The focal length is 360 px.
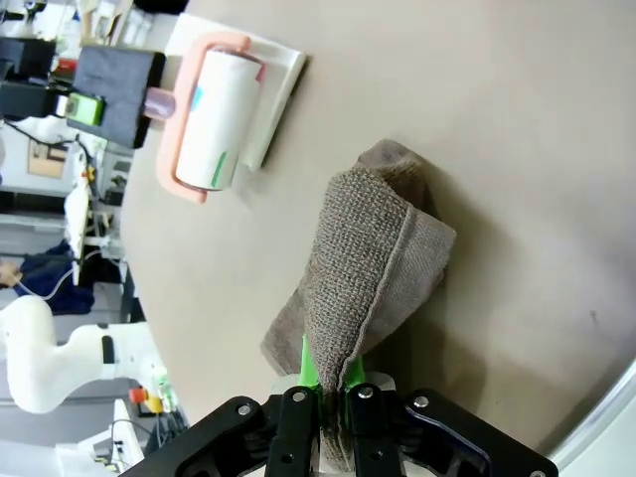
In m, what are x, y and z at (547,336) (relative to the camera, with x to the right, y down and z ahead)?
(0.104, 0.038, 0.133)

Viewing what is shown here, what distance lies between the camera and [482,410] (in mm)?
151

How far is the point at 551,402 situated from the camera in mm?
125

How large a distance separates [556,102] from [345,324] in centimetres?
13.6

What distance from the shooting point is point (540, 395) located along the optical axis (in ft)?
0.426

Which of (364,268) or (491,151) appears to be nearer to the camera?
(364,268)

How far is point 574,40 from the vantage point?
0.371 ft

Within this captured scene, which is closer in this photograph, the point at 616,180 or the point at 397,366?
the point at 616,180

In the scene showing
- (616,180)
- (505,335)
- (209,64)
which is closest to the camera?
(616,180)

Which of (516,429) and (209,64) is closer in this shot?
(516,429)

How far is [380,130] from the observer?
205mm

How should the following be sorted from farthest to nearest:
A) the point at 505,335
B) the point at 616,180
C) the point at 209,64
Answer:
the point at 209,64 > the point at 505,335 > the point at 616,180

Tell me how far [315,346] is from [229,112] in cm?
18.6

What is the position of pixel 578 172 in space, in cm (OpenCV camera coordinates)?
(11.4, -3.3, 12.2)

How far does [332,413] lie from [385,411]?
25mm

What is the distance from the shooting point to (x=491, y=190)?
6.23 inches

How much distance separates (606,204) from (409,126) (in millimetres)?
114

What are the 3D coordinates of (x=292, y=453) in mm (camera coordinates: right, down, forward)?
(-4, 48, 76)

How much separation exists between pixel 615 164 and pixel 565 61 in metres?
0.054

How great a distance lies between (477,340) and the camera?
160 mm

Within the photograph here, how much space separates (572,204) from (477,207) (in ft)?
0.160

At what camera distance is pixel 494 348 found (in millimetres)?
153

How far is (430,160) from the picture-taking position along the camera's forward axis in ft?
0.593
